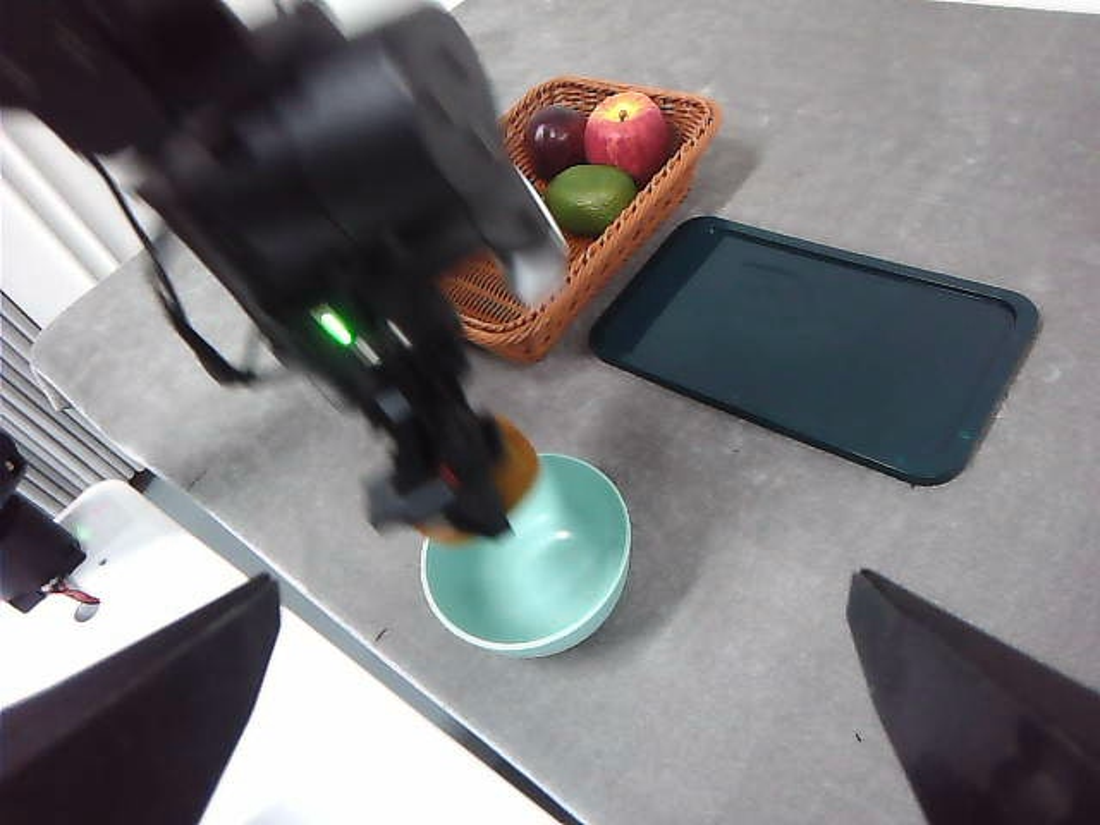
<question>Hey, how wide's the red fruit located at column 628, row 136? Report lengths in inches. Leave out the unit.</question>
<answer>2.6</answer>
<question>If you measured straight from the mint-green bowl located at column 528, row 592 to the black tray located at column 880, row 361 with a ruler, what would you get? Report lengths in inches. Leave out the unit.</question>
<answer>10.7</answer>
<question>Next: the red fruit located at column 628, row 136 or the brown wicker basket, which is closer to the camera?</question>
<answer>brown wicker basket</answer>
